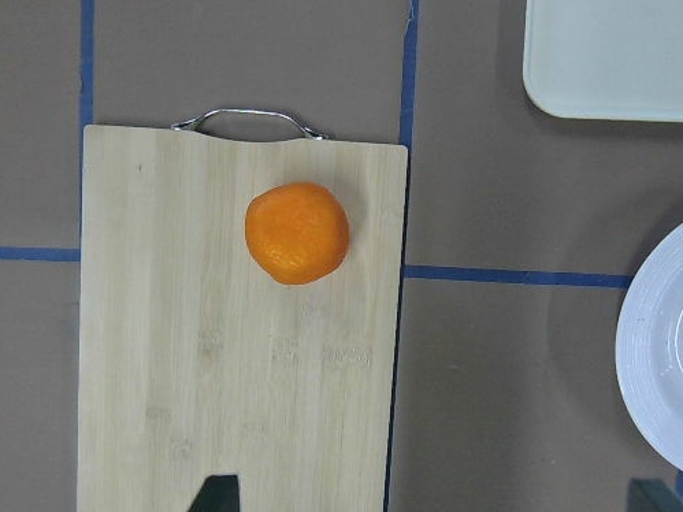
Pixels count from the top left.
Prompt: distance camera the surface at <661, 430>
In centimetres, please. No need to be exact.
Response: 46 cm

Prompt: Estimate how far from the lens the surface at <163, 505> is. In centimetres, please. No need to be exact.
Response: 50 cm

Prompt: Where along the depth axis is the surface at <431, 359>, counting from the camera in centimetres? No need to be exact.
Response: 50 cm

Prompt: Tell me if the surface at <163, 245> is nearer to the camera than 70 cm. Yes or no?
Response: yes

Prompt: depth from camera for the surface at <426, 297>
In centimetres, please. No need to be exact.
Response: 49 cm

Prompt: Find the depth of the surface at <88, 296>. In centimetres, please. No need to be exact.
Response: 50 cm

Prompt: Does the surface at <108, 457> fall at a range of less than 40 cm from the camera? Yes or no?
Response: no

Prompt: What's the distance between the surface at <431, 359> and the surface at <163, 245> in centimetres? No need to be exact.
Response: 23 cm

